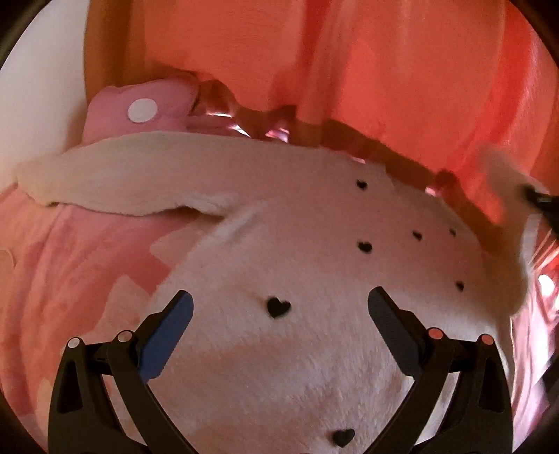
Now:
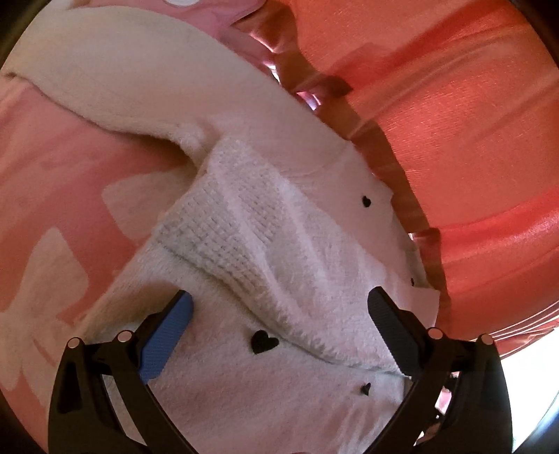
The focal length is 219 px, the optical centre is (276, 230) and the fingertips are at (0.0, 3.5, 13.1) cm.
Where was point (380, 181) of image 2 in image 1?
[369, 162]
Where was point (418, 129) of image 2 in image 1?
[361, 102]
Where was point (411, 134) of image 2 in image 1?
[360, 110]
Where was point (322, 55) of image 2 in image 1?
[256, 99]
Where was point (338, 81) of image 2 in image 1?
[284, 108]
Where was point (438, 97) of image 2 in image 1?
[353, 67]
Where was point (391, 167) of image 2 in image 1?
[367, 145]
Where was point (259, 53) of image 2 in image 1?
[220, 123]
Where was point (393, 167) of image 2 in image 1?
[369, 144]
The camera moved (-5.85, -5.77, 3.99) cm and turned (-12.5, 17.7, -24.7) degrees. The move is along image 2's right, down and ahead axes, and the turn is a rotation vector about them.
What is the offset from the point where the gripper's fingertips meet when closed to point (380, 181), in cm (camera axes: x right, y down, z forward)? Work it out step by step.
Match in image 1: (369, 162)
Lens distortion: large, but it has little effect on this depth
Corrected for the turn = (369, 162) rotated by (12.5, -17.7, 24.7) degrees = (331, 148)
Parallax in x = 331 − 380 = -49 px
Pixels from centre = 331 − 276 = 55 px
Depth = (focal length × move right − pixels from centre × move ahead) ÷ parallax = (219 × (-5.85) − 55 × 3.99) ÷ (-49) = (-1281.15 − 219.45) ÷ (-49) = -1500.6 ÷ (-49) = 30.6 cm
Right of the camera ≈ 16.2 cm
Down from the camera ≈ -7.6 cm
From the fingertips = (right, down, depth) − fingertips = (16.2, -7.6, 30.6) − (0.0, 3.5, 13.1) = (16.2, -11.1, 17.5) cm
Would closing now pinch that exact spot? no
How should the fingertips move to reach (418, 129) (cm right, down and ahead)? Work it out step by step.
Match in image 1: (361, 102)
Lens distortion: too large to triangulate
Depth by eye ≈ 20.7 cm
Right of the camera ≈ 17.5 cm
Down from the camera ≈ -12.5 cm
From the fingertips = (right, down, depth) − fingertips = (17.5, -12.5, 20.7) − (0.0, 3.5, 13.1) = (17.5, -16.0, 7.6) cm
Would closing now pinch that exact spot? no
